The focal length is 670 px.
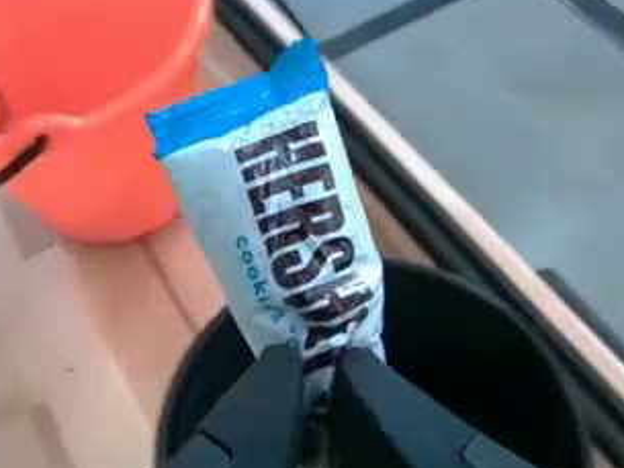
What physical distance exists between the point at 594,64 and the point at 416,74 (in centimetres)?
41.4

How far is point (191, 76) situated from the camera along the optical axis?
33.6 cm

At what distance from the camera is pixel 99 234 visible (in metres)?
0.390

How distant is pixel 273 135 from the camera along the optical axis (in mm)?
97

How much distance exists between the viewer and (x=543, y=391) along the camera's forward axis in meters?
0.246

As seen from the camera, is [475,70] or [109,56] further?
[475,70]

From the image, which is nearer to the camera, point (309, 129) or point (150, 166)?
point (309, 129)

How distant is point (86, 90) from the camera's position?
1.436ft

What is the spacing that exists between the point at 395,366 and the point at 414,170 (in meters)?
0.142

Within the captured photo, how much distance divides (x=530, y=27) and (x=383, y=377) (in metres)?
1.792

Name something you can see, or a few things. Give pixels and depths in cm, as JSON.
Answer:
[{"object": "blue-and-silver candy bar", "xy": [287, 195], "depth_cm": 9.9}]

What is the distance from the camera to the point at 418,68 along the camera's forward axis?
1.662 metres

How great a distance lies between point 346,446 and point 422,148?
145.8cm

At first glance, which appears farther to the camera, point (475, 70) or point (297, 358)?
point (475, 70)

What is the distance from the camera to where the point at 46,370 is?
371mm

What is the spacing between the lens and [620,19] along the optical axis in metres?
1.714

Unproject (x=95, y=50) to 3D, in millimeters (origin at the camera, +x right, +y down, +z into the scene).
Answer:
(-138, -117, 421)

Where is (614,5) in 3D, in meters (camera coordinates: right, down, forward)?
(0.755, -0.572, 1.748)
